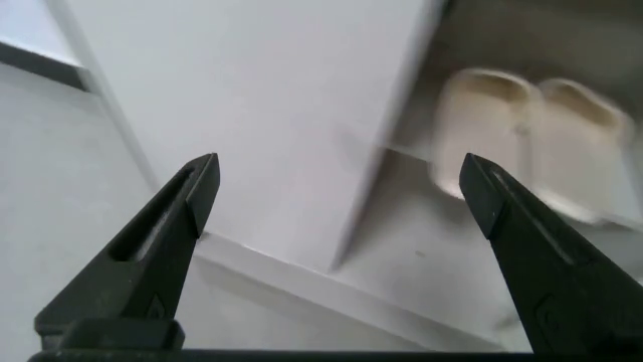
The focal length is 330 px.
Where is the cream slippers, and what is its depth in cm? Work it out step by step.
Location: (532, 141)
Endpoints: (435, 122), (627, 161)
Size in the image = √((627 - 435)² + (161 - 122)²) = 196 px
True size ≈ 21.0 cm
Depth = focal length · true size / size in the image = 330 · 21.0 / 196 = 35.4 cm
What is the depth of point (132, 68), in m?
0.285
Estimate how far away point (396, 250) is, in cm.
51.6
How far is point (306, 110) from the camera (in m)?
0.254
